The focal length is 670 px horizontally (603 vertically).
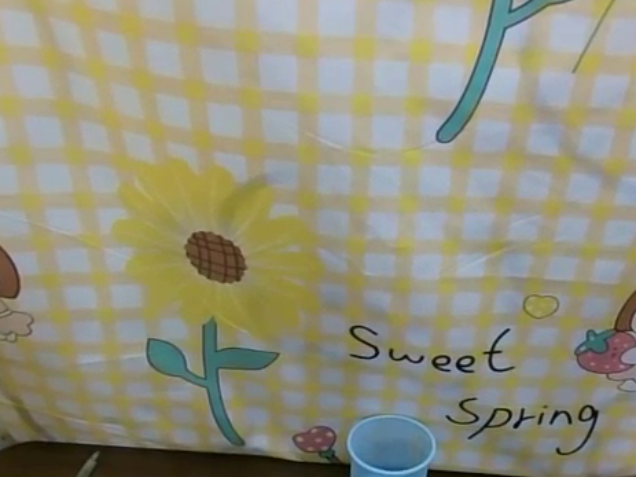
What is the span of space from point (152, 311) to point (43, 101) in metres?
0.216

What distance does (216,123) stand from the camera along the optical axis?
1.707ft

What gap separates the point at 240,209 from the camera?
55.8 centimetres

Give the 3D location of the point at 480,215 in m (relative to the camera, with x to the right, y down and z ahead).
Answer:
(0.132, -0.021, 0.545)

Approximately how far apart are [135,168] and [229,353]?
0.221 m

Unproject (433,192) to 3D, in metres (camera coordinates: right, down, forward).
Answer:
(0.091, -0.039, 0.533)

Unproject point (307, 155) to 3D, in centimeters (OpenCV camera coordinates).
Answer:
(-0.6, -6.6, 51.7)

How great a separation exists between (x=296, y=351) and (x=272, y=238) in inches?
5.62

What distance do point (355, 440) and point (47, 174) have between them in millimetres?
408

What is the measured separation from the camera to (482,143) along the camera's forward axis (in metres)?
0.518

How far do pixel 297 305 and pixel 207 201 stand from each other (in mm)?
126

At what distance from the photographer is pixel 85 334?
0.651 metres

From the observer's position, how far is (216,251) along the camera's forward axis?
1.961 ft

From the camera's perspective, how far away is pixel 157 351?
2.205ft

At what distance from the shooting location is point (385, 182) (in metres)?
0.527

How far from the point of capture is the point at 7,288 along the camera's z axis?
2.043ft

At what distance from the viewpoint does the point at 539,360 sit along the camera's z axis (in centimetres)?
61.9
